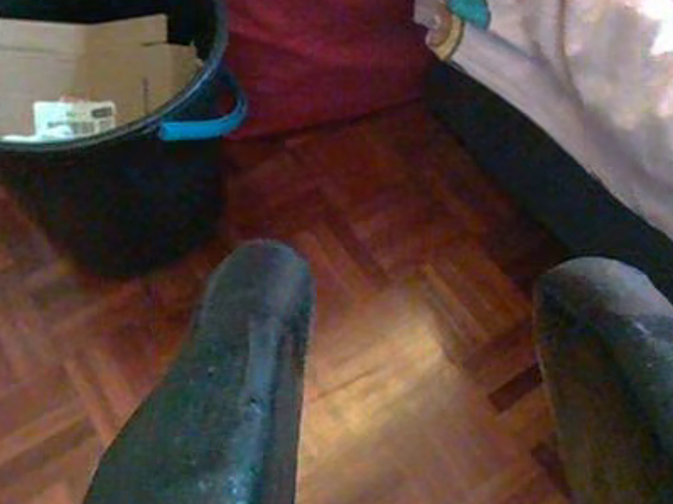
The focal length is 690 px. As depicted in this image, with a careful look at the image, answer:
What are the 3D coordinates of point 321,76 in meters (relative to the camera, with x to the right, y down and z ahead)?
(-0.020, -0.223, 0.877)

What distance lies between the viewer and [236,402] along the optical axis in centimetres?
6.5

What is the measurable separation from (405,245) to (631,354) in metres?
0.810

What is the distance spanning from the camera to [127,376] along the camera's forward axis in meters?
0.792

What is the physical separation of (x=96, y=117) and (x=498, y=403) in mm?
556

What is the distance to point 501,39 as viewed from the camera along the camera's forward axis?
0.636 meters

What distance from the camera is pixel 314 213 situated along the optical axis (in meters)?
0.901

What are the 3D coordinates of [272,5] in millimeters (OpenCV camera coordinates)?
(-73, -280, 783)

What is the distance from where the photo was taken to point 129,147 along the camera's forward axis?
23.92 inches

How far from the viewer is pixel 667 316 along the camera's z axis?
0.078m

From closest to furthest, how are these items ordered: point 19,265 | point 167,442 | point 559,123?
1. point 167,442
2. point 559,123
3. point 19,265

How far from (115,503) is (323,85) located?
2.846 feet

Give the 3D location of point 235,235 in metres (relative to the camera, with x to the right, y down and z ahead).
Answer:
(-0.129, -0.020, 0.883)

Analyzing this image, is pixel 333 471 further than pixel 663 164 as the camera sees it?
Yes

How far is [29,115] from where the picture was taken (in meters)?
0.758

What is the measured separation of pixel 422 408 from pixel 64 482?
388mm

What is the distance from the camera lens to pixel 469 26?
64.7cm

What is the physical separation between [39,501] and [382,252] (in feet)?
1.542

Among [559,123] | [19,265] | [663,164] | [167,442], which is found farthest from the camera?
[19,265]

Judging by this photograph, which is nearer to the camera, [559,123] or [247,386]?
[247,386]

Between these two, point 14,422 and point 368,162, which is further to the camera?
point 368,162

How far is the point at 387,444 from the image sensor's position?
749 millimetres

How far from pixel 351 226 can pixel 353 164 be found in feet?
0.342
